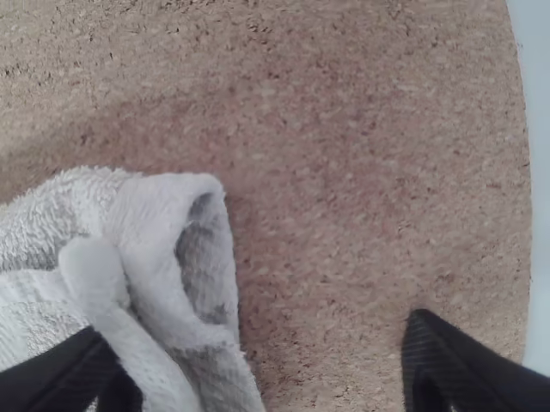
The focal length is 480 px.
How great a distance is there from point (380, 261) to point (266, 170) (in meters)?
0.032

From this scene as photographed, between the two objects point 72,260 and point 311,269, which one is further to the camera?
point 311,269

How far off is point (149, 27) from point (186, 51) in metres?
0.012

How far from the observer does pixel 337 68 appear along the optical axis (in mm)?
98

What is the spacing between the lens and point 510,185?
0.319 feet

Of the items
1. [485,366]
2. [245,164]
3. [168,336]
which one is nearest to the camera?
[485,366]

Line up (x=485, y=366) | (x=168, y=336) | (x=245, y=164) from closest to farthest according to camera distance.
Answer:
(x=485, y=366) < (x=168, y=336) < (x=245, y=164)

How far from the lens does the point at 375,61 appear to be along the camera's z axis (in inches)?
3.81

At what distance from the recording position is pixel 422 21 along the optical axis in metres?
0.094

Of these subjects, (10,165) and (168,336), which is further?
(10,165)

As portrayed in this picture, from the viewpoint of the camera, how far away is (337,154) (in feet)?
0.331

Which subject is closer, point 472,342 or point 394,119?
point 472,342

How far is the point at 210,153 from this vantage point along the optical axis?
0.104 m

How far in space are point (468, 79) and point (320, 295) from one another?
0.197ft

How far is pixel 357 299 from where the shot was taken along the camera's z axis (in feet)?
0.345

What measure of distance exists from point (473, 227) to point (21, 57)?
12.6 cm

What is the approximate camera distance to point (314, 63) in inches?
3.87

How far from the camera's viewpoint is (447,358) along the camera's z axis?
70 millimetres

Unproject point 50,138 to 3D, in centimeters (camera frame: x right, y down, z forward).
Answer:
(-6.0, -2.0, 10.8)

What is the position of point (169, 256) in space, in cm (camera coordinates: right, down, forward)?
(-1.9, 0.7, 8.0)

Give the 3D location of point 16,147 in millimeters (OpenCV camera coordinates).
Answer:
(-73, -19, 110)

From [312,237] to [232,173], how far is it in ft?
0.074
